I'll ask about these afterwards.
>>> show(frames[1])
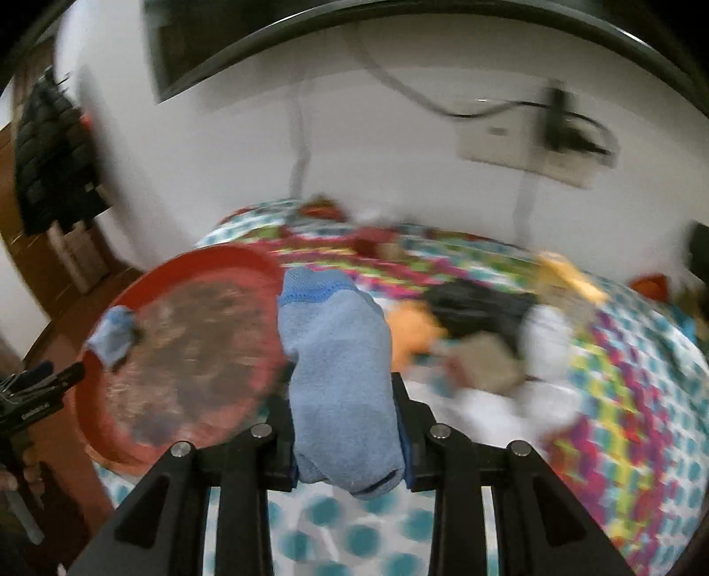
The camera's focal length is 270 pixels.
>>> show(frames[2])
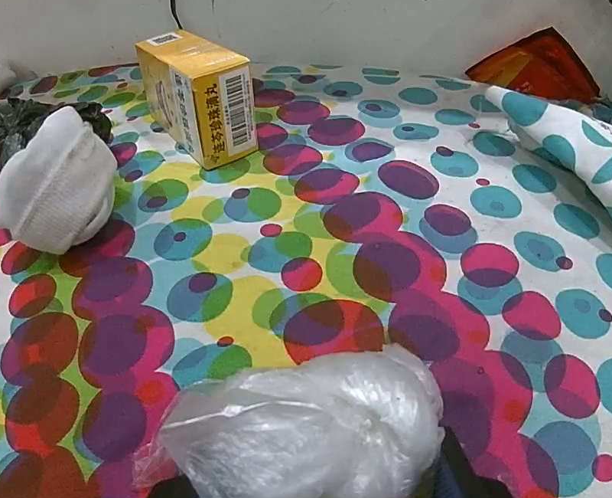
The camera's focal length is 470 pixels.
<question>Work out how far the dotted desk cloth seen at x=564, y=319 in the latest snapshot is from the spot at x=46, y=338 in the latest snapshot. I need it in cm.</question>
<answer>19.1</answer>
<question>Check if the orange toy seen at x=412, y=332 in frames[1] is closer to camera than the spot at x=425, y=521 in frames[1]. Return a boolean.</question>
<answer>False</answer>
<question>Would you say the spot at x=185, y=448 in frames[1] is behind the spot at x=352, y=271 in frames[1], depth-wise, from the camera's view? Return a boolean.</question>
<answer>False</answer>
